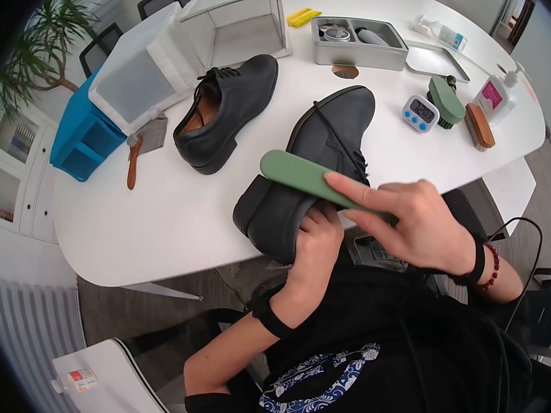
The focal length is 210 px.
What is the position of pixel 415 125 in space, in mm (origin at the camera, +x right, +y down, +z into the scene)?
(258, -152, 310)

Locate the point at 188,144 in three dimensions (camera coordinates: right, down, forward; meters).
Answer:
(-0.132, -0.094, 0.292)

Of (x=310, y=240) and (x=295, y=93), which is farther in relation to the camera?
(x=295, y=93)

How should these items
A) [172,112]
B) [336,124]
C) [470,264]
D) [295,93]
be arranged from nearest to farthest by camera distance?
[470,264] < [336,124] < [295,93] < [172,112]

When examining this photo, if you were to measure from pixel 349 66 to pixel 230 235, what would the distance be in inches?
17.54

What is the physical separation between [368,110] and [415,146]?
122 millimetres

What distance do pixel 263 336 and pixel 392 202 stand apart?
21.8cm

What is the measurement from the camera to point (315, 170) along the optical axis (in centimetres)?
21.2

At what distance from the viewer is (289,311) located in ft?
0.781

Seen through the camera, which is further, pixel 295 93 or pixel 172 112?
pixel 172 112

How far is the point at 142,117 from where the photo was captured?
41.7 centimetres

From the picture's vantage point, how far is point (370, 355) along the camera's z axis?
0.195 m

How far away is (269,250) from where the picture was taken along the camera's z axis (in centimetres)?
24.9

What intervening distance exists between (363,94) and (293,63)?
23.8cm

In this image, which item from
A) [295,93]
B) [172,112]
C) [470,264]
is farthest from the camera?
[172,112]

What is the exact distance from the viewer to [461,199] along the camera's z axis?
0.273m

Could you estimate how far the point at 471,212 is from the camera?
0.260 meters

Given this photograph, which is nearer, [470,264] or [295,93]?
[470,264]

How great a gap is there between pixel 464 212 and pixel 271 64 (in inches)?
18.89

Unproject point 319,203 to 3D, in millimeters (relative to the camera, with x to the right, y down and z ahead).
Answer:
(60, -4, 290)

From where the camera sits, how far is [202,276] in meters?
1.028

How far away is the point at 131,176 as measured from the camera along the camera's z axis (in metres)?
0.401

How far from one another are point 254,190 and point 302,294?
0.139 metres
